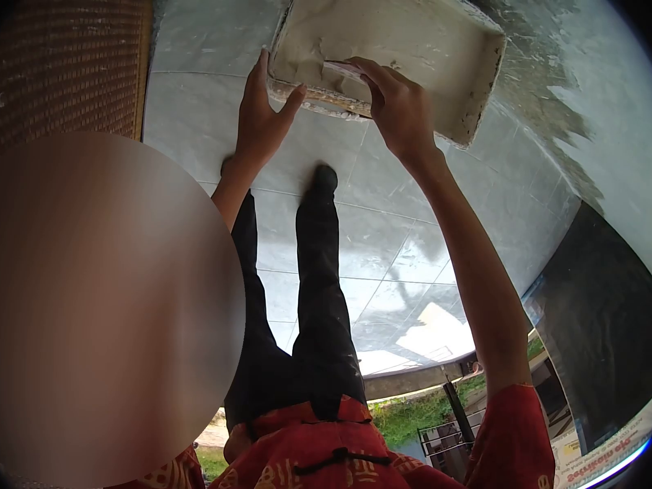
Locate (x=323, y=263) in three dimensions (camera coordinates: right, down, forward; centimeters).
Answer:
(-0.7, 5.5, 70.2)

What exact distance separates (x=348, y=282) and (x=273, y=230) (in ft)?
1.839

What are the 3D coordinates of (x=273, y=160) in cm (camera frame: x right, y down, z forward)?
(-18.8, -30.5, 85.8)

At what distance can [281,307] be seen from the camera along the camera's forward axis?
1.338 metres

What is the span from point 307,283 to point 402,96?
56.2 cm

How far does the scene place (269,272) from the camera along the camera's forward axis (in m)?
1.193

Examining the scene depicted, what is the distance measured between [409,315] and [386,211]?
0.977 m

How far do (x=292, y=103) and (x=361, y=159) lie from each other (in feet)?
2.236

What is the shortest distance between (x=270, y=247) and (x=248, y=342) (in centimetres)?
57.3

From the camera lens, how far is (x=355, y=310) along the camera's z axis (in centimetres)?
150.8

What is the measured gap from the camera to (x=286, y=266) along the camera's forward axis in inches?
45.89

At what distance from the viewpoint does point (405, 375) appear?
2.404m

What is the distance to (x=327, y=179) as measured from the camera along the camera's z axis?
888mm

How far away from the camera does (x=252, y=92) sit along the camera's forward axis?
0.265m

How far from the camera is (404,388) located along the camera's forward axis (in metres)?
2.333

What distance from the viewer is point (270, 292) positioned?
127.6cm

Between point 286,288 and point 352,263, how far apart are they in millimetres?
360

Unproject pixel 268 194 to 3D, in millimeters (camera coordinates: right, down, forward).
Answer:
(-218, -193, 931)
